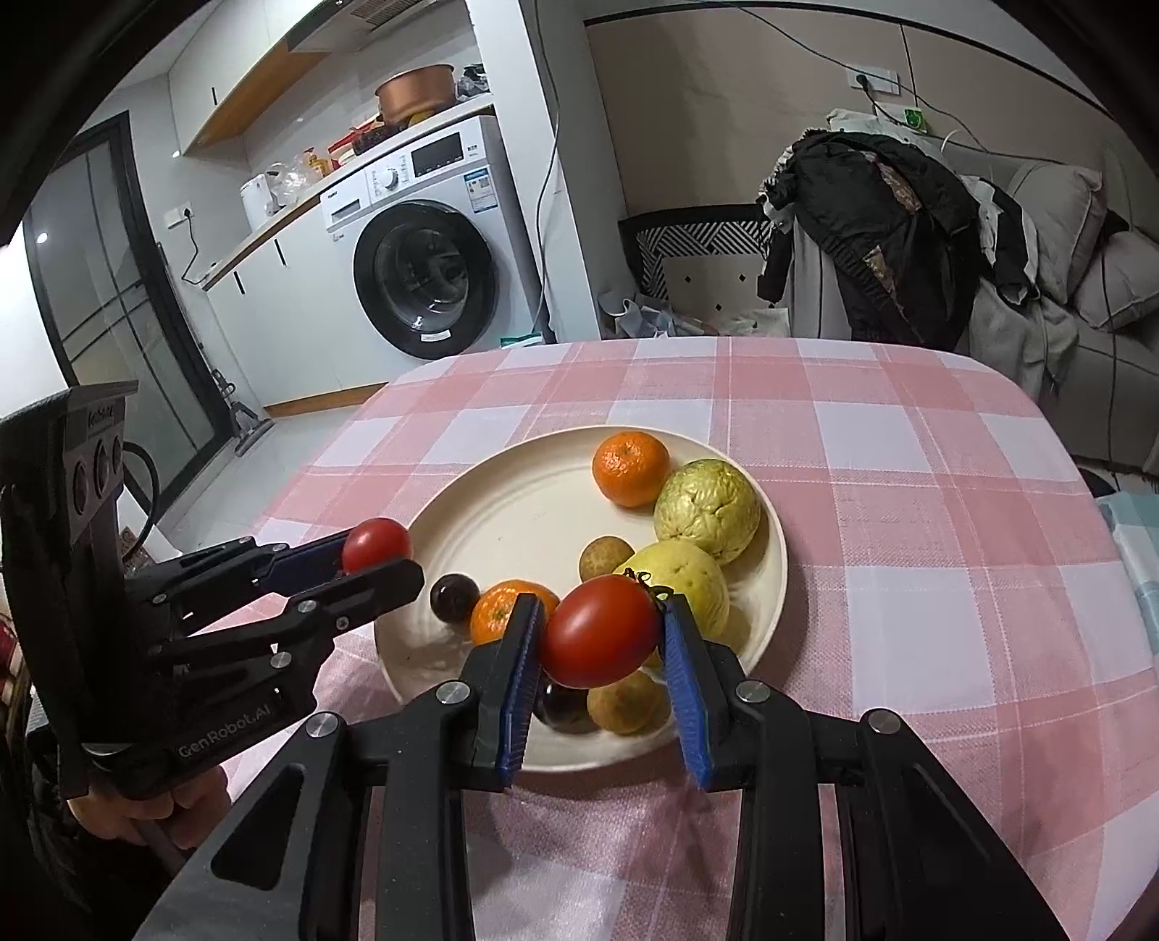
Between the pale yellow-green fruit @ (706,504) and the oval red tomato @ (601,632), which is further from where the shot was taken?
the pale yellow-green fruit

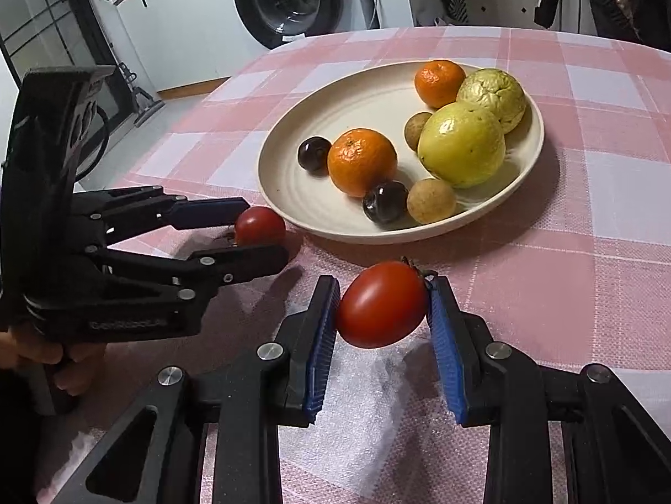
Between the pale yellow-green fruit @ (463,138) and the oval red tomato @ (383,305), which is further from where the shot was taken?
the pale yellow-green fruit

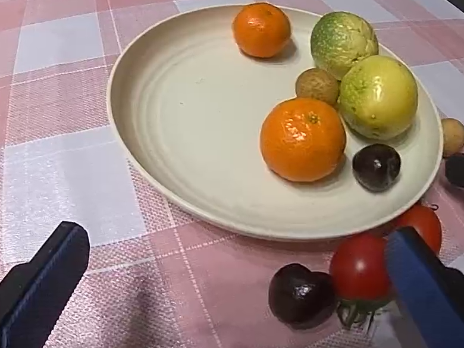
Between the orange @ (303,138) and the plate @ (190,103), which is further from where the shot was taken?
the plate

